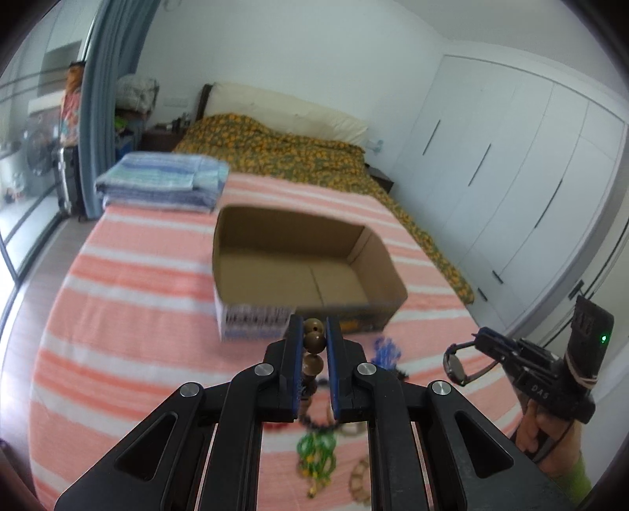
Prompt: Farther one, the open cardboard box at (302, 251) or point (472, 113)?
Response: Point (472, 113)

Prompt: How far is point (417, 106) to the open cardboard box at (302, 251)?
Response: About 2.96 m

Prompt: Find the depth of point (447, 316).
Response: About 0.50 m

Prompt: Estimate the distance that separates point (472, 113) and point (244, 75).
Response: About 2.29 m

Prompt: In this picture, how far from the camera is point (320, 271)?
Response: About 0.47 m

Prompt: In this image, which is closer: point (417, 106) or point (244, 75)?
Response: Point (244, 75)

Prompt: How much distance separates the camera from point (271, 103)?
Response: About 1.91 m

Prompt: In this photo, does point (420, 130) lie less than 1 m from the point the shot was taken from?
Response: No

